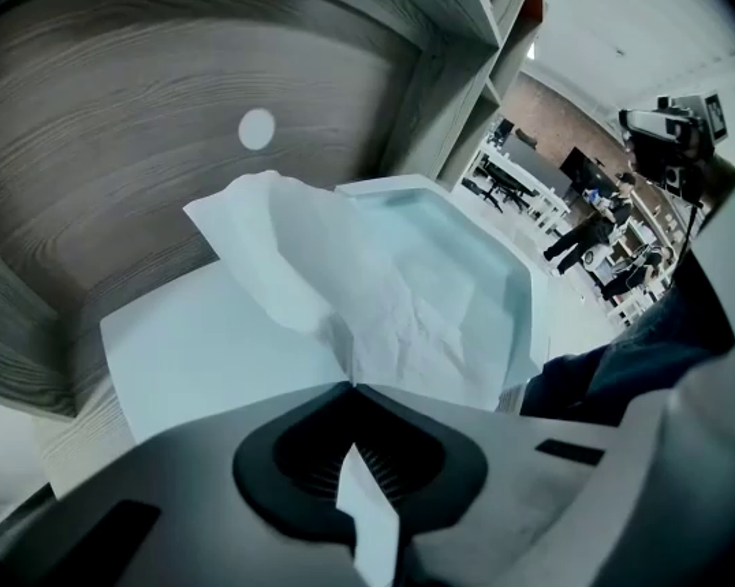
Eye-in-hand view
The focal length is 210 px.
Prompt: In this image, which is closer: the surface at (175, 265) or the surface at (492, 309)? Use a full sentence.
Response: In the depth comparison of the surface at (175, 265) and the surface at (492, 309), the closer one is the surface at (175, 265).

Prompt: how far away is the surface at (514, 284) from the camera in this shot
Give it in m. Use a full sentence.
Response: From the lens, the surface at (514, 284) is about 0.34 m away.

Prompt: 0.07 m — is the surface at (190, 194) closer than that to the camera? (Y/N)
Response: N

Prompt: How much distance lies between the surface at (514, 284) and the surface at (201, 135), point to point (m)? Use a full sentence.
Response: The distance from the surface at (514, 284) to the surface at (201, 135) is 0.50 m.

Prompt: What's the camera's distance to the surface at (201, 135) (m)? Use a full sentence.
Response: From the viewpoint of this photo, the surface at (201, 135) is 0.14 m away.

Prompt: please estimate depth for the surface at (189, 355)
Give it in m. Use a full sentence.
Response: In camera coordinates, the surface at (189, 355) has a depth of 0.13 m.

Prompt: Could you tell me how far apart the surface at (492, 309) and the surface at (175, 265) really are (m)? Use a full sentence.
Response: The direct distance between the surface at (492, 309) and the surface at (175, 265) works out to 0.43 m.

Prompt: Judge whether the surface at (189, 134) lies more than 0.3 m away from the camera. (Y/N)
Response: N

